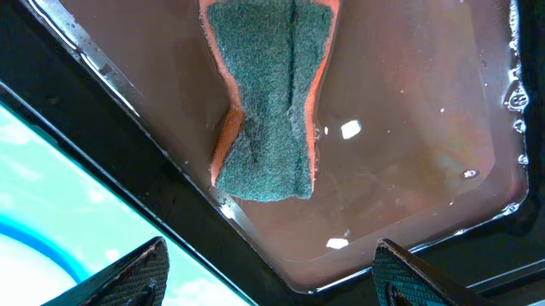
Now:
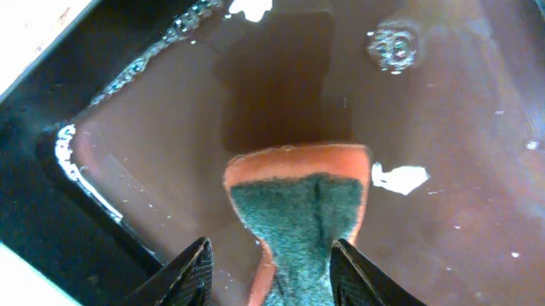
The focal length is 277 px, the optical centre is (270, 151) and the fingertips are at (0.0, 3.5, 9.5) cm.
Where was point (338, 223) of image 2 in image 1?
[307, 52]
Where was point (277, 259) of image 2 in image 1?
[245, 100]
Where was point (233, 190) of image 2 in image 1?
[211, 7]
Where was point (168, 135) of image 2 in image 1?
out of view
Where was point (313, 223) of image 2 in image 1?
[286, 46]
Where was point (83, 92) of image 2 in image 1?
out of view
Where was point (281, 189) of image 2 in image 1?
[259, 1]
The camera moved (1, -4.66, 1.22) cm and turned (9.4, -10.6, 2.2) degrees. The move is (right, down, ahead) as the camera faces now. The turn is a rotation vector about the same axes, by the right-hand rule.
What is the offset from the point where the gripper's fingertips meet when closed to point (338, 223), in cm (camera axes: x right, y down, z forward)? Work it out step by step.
Same point in image 1: (307, 52)
Lens distortion: small
Without the rotation = (307, 52) rotated by (-9.4, 10.6, -2.2) degrees = (355, 96)
Disparity in y = 96 - 223 = -127 px
Pixels from centre = 96 - 151 = -55 px
Depth = (focal length * move down - pixels from centre * move ahead) / disparity = (277 * (-4.66) - (-55) * 1.22) / (-127) = (-1290.82 - (-67.1)) / (-127) = -1223.72 / (-127) = 9.6 cm
Right of the camera = (x - centre x) * depth / focal length = (338 - 270) * 9.6 / 277 = 2.4 cm
Down from the camera = (y - centre y) * depth / focal length = (223 - 151) * 9.6 / 277 = 2.5 cm
Offset = (right, down, depth) - fingertips = (2.4, 2.5, 9.6) - (0.0, 3.5, 9.5) = (2.4, -1.0, 0.1) cm
Would closing now pinch that exact spot? maybe
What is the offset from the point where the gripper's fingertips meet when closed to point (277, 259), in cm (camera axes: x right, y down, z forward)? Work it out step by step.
Same point in image 1: (245, 100)
Lens distortion: small
Without the rotation = (245, 100) rotated by (-9.4, 10.6, -2.2) degrees = (295, 146)
Disparity in y = 146 - 259 = -113 px
Pixels from centre = 146 - 151 = -5 px
Depth = (focal length * move down - pixels from centre * move ahead) / disparity = (277 * (-4.66) - (-5) * 1.22) / (-113) = (-1290.82 - (-6.1)) / (-113) = -1284.72 / (-113) = 11.4 cm
Right of the camera = (x - centre x) * depth / focal length = (277 - 270) * 11.4 / 277 = 0.3 cm
Down from the camera = (y - centre y) * depth / focal length = (259 - 151) * 11.4 / 277 = 4.4 cm
Offset = (right, down, depth) - fingertips = (0.3, 4.4, 11.4) - (0.0, 3.5, 9.5) = (0.3, 0.9, 1.9) cm
Would closing now pinch that exact spot? maybe
